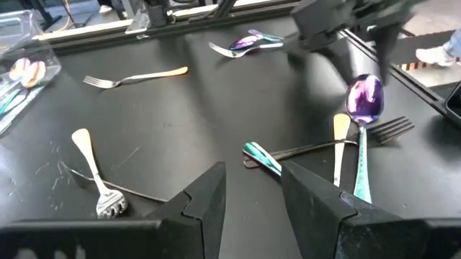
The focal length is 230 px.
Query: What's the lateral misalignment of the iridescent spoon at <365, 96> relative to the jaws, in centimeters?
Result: Close to 12.4 centimetres right.
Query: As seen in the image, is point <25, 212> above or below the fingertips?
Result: Point <25, 212> appears below the fingertips in the image.
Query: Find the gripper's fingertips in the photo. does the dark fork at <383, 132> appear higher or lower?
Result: In the photo, the dark fork at <383, 132> appears higher than the gripper's fingertips.
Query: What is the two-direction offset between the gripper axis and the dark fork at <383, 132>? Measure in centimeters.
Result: It's 15.3 centimetres right and 3.2 centimetres down.
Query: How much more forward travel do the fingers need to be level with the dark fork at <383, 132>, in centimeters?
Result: 14.0 centimetres from the fingertips.
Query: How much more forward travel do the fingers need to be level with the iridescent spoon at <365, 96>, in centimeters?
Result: Still 13.8 centimetres.
